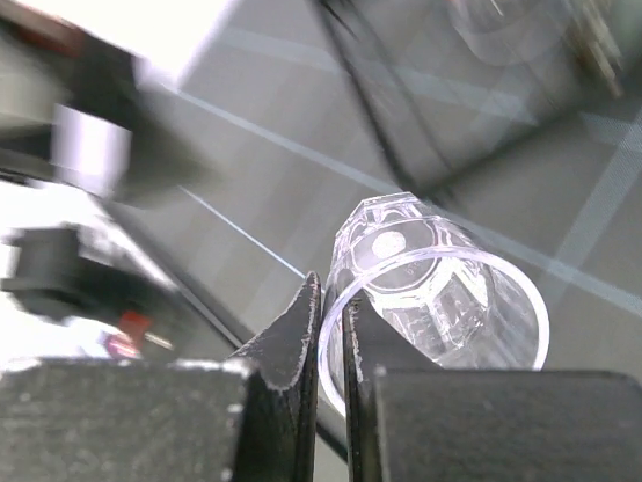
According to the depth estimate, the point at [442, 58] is 42.8 centimetres from the camera.
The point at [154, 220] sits 60.4 centimetres from the camera.
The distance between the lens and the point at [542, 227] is 32.1 centimetres.
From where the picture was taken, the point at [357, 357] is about 8.4 centimetres away.
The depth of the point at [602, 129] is 32.1 centimetres.
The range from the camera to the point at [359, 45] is 50.1 centimetres.
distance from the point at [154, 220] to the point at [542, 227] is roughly 47.3 centimetres
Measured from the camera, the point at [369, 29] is 50.1 centimetres away.
